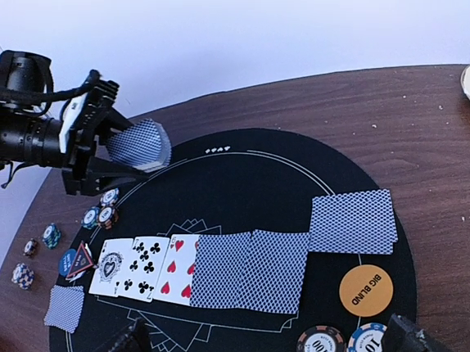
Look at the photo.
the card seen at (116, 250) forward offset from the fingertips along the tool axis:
22 centimetres
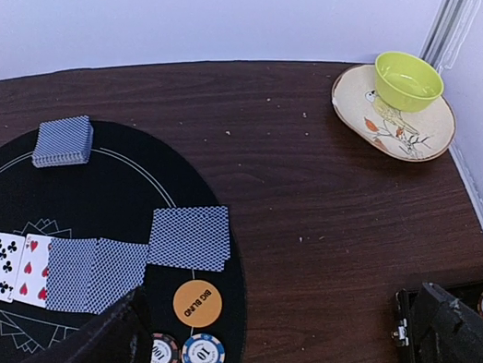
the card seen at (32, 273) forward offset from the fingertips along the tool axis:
11 centimetres
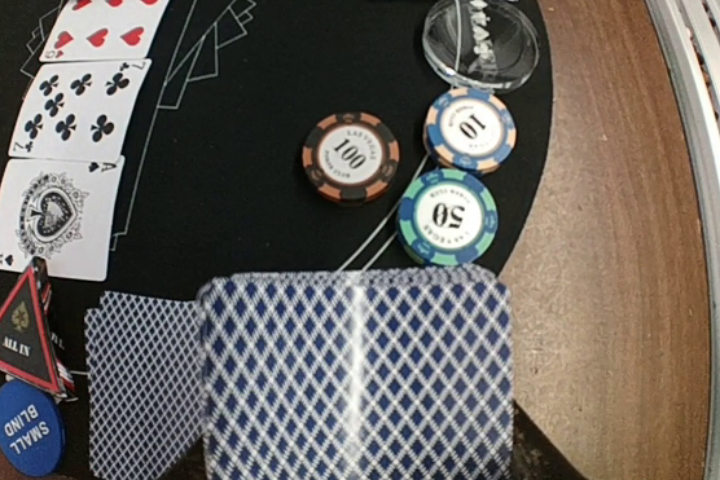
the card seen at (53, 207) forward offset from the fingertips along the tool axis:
9 centimetres
